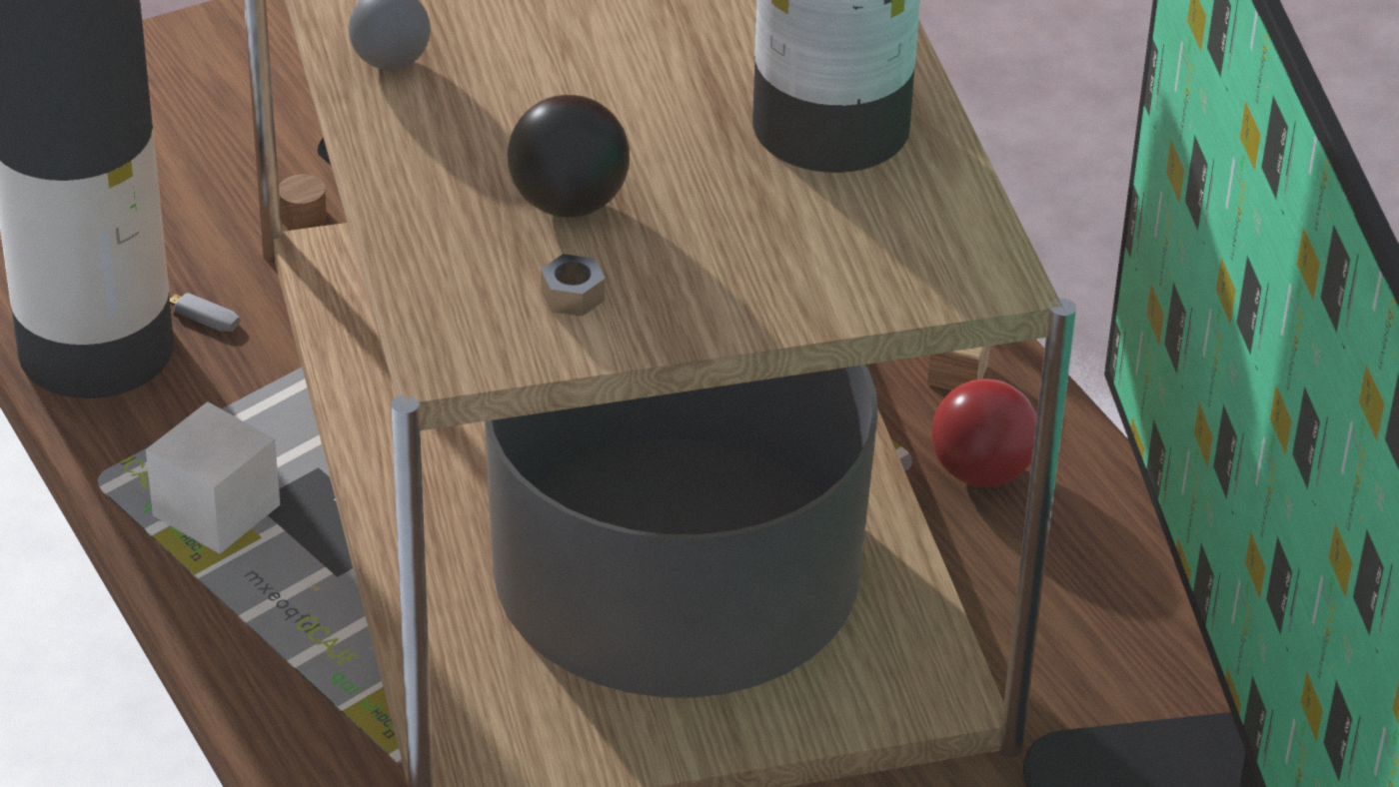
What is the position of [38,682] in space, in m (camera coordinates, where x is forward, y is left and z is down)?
(2.732, 0.503, 0.220)

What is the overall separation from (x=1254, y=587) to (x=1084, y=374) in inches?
54.11

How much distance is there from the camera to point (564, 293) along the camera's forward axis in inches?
63.42

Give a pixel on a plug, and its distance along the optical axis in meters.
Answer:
(205, 312), 2.054 meters

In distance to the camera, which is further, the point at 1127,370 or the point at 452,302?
the point at 1127,370

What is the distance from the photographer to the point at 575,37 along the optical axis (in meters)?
1.78

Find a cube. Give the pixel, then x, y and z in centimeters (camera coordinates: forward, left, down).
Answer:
[213, 477], at (189.1, 25.6, 4.4)

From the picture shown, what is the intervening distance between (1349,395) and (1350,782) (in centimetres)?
17.3

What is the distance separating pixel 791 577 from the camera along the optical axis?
1.79 meters

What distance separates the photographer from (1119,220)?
10.440 feet

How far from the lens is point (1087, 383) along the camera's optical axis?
3.02 m

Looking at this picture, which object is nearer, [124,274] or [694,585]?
[694,585]

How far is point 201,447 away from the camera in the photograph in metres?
1.91

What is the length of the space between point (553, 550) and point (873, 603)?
192 millimetres

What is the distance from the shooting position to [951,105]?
5.717 feet

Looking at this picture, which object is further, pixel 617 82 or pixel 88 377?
pixel 88 377

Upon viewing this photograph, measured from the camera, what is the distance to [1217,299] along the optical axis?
167.4 centimetres

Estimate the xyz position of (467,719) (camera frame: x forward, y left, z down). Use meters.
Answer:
(1.810, 0.117, 0.164)

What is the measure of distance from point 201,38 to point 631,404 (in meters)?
0.48
